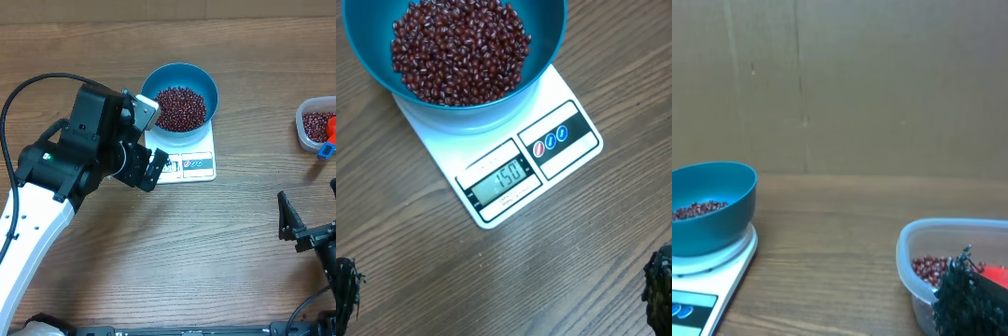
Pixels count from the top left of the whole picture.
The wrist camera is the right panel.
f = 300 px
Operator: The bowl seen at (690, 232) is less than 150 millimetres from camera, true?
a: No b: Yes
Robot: a
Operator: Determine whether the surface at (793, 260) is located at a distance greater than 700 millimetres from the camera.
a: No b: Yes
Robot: a
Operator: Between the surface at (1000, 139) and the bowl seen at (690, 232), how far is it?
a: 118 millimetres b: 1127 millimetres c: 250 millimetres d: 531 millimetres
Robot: d
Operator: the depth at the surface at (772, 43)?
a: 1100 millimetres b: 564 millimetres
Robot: b
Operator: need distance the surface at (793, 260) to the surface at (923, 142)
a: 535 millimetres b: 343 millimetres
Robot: b
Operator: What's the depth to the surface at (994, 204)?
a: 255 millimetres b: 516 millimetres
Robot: b
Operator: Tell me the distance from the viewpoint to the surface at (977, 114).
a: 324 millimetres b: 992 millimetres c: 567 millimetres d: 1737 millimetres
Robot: c
